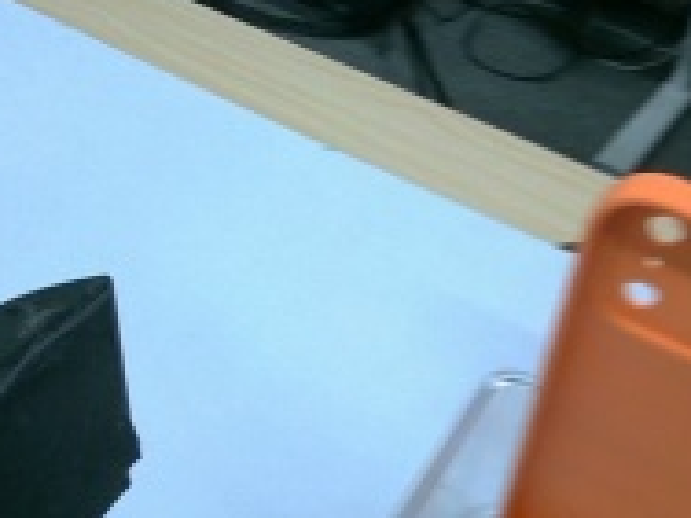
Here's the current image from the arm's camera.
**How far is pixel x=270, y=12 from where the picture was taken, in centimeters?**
170.5 centimeters

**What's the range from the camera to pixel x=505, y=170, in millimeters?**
441 millimeters

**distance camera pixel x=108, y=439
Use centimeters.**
8.5 centimeters

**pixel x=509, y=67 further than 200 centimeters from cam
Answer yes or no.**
No

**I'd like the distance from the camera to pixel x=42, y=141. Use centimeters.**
42.1 centimeters

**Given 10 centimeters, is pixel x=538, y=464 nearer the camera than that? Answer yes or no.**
No

